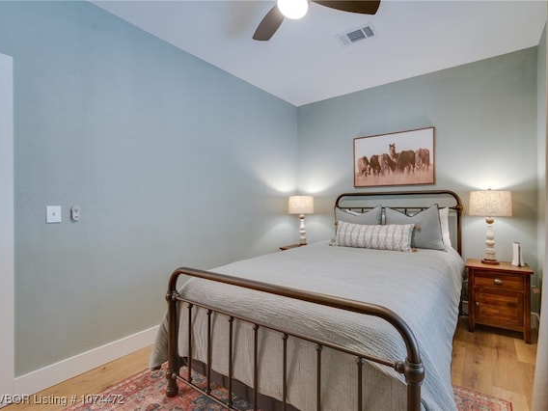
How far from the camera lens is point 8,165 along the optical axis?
5.86 feet

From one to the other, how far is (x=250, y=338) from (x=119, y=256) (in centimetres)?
146

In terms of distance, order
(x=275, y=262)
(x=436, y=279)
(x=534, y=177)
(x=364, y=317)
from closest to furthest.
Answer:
(x=364, y=317), (x=436, y=279), (x=275, y=262), (x=534, y=177)

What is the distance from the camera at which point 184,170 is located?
9.17 feet

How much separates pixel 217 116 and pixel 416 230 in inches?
93.0

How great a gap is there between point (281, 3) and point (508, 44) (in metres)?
2.31

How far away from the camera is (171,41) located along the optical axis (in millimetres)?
2643

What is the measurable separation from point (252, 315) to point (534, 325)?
2.85 metres

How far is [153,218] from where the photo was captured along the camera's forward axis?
254 cm

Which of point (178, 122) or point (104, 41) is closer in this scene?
point (104, 41)

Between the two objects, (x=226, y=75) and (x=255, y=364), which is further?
(x=226, y=75)

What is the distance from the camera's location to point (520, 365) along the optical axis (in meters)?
2.00

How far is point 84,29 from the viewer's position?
2.13 meters

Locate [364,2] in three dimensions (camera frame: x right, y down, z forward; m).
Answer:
(0.58, -1.30, 1.82)

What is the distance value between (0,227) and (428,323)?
2.42 meters

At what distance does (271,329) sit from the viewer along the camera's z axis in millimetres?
1273

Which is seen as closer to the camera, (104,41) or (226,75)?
(104,41)

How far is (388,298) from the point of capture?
4.33 ft

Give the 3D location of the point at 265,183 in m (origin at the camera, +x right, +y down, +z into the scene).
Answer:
(-0.10, -0.28, 3.76)

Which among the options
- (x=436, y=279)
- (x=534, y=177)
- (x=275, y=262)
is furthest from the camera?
(x=534, y=177)

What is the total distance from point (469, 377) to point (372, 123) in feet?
9.19

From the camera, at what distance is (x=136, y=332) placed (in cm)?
243

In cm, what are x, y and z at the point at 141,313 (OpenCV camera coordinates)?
(-112, 91, 247)
